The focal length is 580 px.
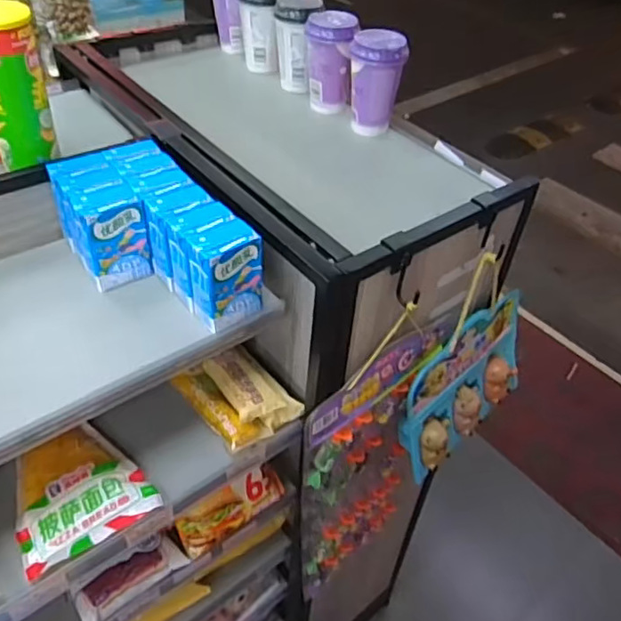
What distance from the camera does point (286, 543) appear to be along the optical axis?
1.051 m

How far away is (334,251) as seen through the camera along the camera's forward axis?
601mm

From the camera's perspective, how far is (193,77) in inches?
39.84

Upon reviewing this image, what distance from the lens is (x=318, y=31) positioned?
83.7 cm

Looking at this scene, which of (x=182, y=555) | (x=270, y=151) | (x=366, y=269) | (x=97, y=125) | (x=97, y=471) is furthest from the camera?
(x=270, y=151)

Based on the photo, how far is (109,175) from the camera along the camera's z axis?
0.670 m

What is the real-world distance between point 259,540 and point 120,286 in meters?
0.521

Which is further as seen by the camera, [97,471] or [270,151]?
[270,151]

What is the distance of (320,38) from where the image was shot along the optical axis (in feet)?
2.763

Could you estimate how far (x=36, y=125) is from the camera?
0.673 metres

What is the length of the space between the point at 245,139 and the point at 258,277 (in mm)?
453

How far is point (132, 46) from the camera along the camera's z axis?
1.021m

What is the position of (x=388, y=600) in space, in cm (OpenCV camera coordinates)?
(22.3, 82.1, 169.6)

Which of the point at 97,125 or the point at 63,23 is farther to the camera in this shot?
the point at 63,23

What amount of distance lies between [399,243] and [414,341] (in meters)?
0.163

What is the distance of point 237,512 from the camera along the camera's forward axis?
2.660 feet

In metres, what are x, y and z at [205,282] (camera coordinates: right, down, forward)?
(-0.107, -0.029, 0.597)

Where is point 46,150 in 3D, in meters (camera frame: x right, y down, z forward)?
(-0.314, -0.191, 0.697)

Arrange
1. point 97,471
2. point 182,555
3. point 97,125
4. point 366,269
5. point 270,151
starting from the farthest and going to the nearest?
point 270,151 > point 97,125 > point 182,555 > point 97,471 > point 366,269

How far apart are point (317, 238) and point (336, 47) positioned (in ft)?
1.273

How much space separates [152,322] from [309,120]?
476mm

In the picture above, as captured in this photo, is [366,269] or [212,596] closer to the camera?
[366,269]

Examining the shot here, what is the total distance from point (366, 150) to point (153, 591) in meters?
0.702
